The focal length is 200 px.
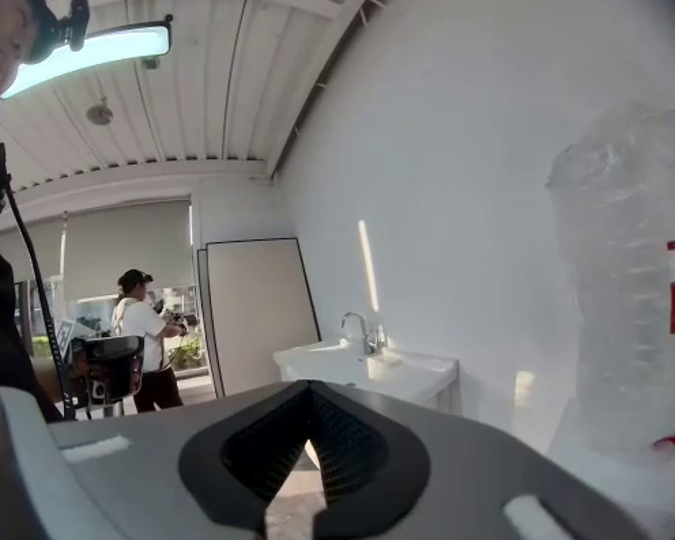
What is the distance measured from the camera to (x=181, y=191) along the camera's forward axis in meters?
1.98

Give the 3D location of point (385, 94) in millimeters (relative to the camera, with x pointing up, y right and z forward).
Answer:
(923, 276, 897)

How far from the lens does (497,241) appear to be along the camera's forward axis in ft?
1.98

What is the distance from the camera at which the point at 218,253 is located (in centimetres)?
169.4

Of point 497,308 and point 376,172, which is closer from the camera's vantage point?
point 497,308

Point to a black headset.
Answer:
(80, 21)

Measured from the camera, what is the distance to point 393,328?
3.457 feet

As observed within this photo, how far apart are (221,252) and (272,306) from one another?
704mm

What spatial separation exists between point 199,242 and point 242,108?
145.1cm

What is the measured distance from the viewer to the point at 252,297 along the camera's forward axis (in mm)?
1695

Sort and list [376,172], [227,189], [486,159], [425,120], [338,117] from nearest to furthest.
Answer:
1. [486,159]
2. [425,120]
3. [376,172]
4. [338,117]
5. [227,189]

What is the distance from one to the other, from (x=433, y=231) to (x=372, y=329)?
26.23 inches

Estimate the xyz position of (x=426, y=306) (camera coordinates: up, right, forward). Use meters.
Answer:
(-0.160, 0.398, 0.878)

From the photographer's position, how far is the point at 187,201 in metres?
2.10

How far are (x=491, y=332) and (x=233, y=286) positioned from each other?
1.79 m

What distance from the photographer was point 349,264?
1.37 meters

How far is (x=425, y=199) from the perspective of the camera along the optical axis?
2.738 feet

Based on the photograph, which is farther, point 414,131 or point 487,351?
point 414,131
